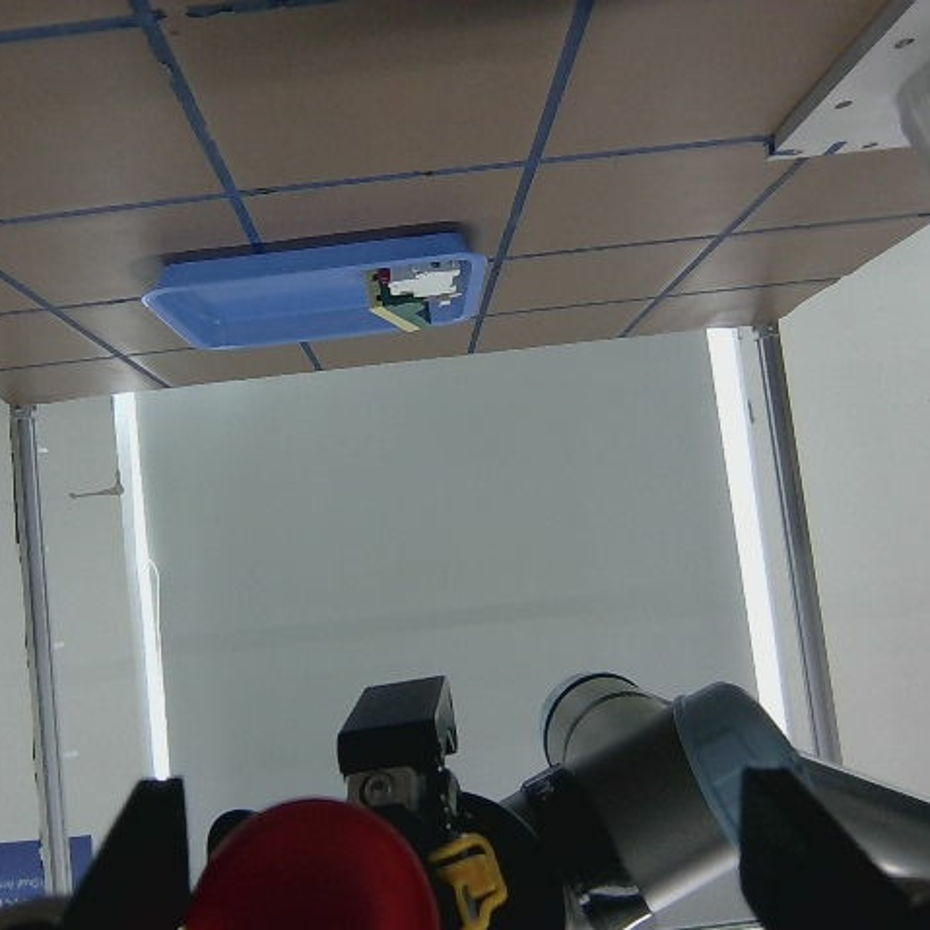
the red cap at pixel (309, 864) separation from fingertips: 1.3 inches
